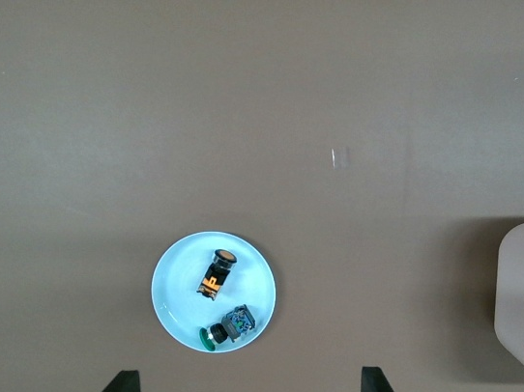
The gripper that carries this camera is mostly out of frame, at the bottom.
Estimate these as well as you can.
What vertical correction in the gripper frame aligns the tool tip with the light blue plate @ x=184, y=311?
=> You'd move 9.0 centimetres down.
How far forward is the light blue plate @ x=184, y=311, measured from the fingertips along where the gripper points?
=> 40.6 centimetres in the pointing direction.
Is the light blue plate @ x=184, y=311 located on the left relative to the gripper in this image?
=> yep
